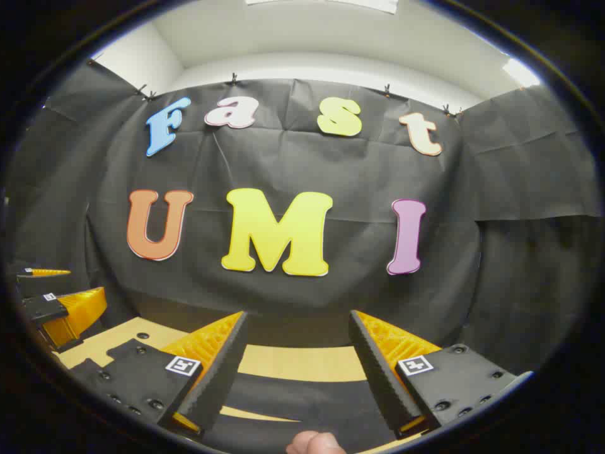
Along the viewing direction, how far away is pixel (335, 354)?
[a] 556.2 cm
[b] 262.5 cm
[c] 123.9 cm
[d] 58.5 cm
[d] 58.5 cm
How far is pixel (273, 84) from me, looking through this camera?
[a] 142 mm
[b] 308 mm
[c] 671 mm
[c] 671 mm
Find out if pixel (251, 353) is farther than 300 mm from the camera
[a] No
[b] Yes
[b] Yes
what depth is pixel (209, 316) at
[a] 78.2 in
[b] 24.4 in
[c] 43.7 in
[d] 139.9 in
[b] 24.4 in
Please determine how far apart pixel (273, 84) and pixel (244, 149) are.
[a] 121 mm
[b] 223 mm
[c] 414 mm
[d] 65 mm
[c] 414 mm
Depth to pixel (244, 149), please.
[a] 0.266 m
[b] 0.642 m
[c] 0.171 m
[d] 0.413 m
[b] 0.642 m
